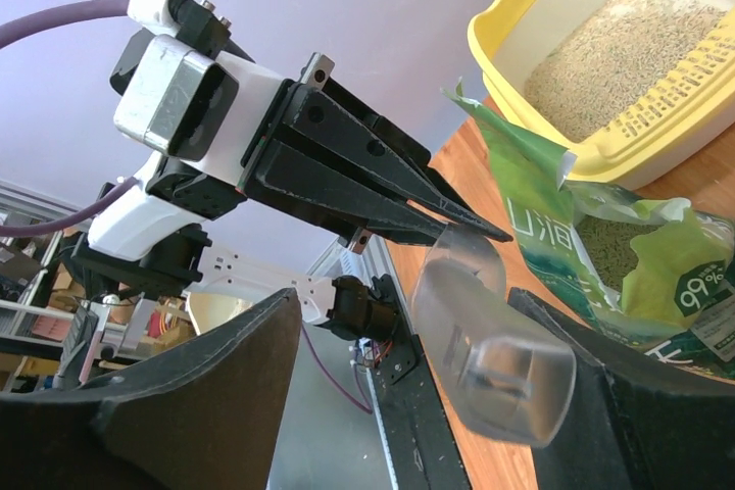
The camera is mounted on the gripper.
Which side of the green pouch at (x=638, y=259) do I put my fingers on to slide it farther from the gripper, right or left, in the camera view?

Left

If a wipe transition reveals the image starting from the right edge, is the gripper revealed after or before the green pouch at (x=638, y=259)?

After

